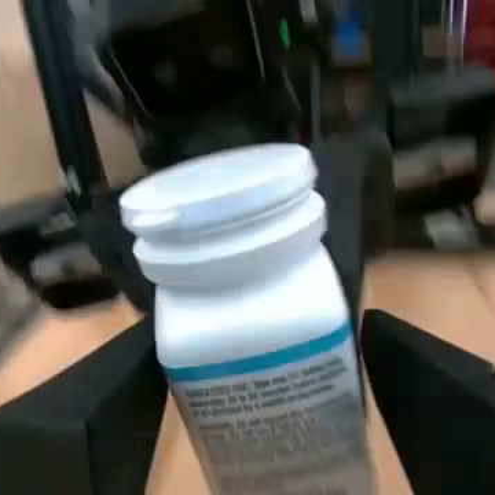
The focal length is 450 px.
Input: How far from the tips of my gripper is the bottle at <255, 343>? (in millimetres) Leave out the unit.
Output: 34
